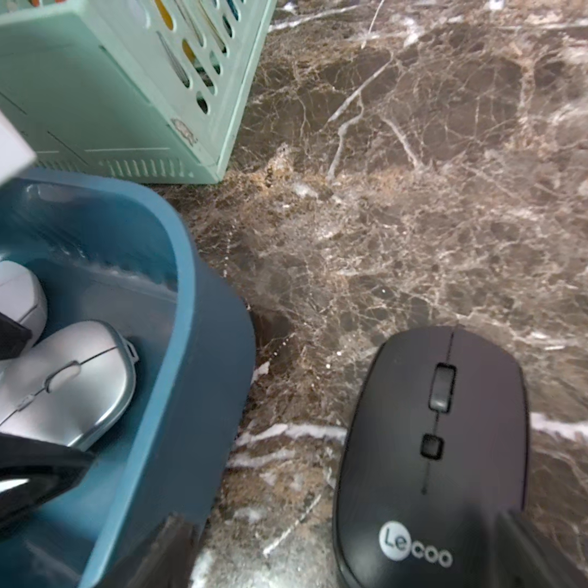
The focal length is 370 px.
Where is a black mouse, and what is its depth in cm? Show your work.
Pixel: (437, 442)
Endpoints: (340, 464), (521, 508)
Size in pixels = √((521 − 340)² + (508 − 464)²) = 186 px
Physical size ≈ 5.5 cm
Depth = focal length × physical size / size in pixels = 370 × 5.5 / 186 = 10.9 cm
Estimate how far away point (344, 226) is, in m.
0.18
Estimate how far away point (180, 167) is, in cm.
19.9
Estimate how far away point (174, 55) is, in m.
0.17
